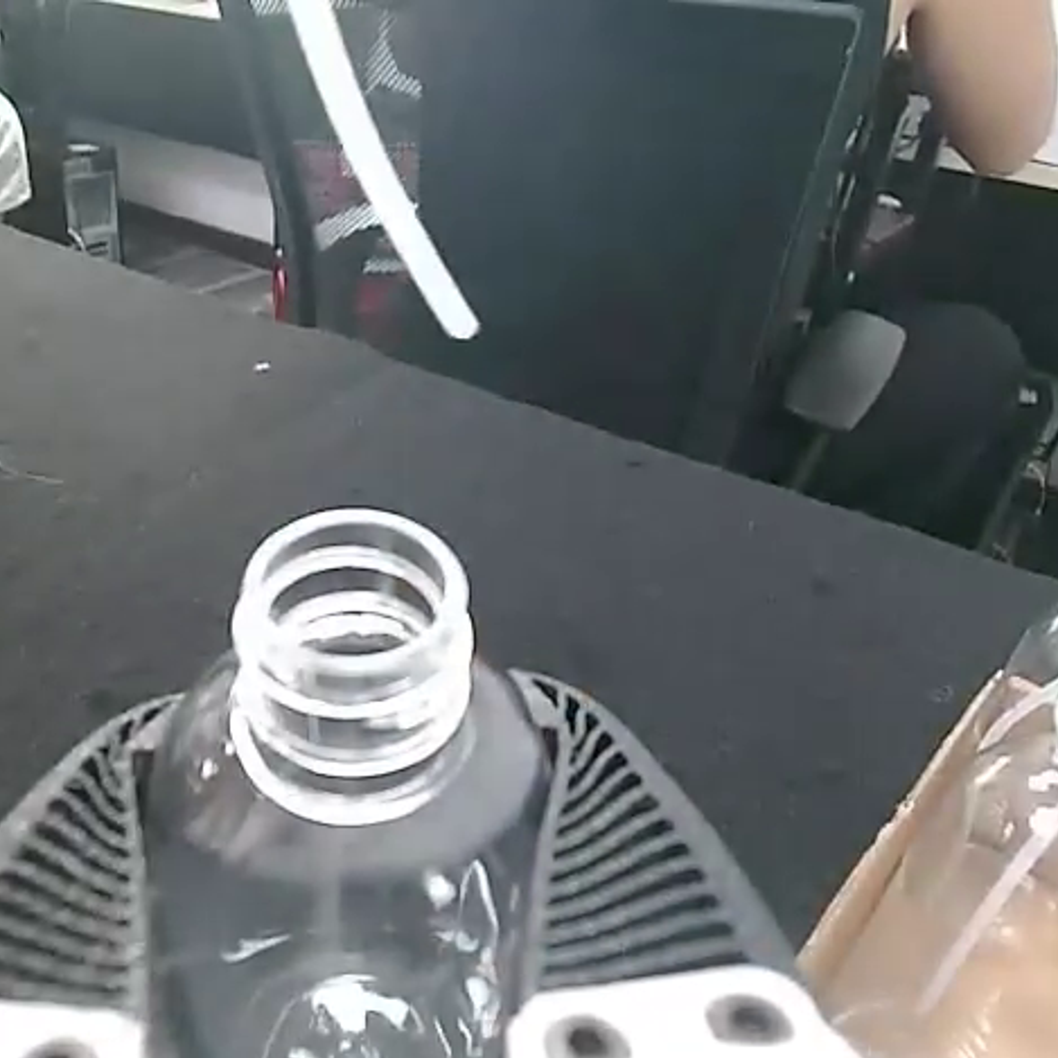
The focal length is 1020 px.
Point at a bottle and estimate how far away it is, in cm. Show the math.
Position in the image: (353, 777)
Endpoints: (150, 796), (547, 796)
Span in the image = 547 - 150 = 397 px
Real span ~ 4.2 cm
Depth = focal length * real span / span in the image = 1020 * 4.2 / 397 = 10.8 cm
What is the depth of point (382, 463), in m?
0.419
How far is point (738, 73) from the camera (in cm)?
63.1
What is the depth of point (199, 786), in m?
0.107
